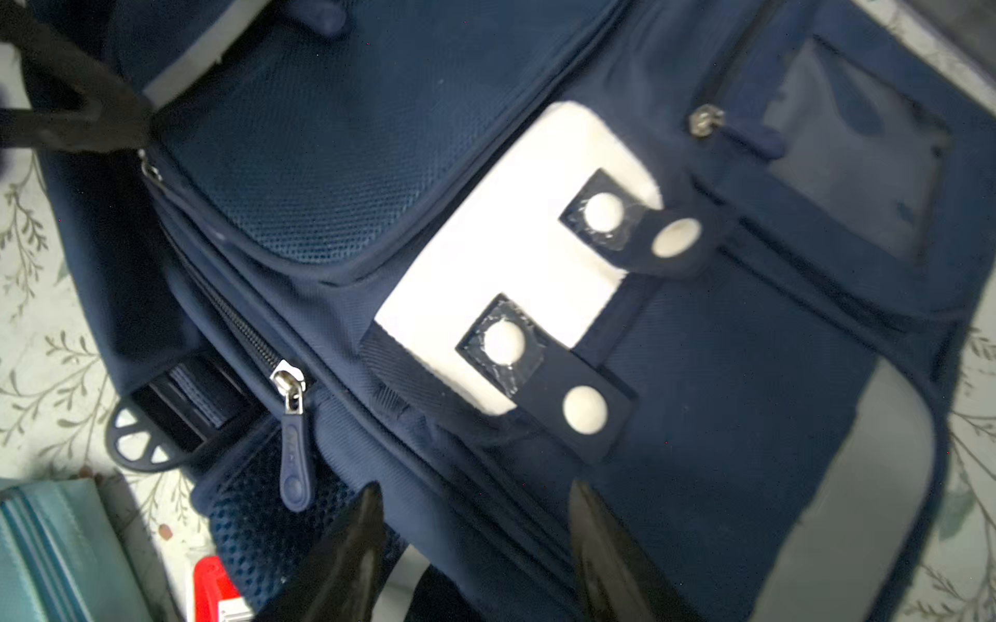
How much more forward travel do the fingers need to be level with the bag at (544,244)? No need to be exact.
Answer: Something like 6 cm.
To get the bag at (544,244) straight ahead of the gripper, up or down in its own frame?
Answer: Move the gripper up.
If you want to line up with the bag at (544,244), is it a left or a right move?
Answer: The bag at (544,244)? right.
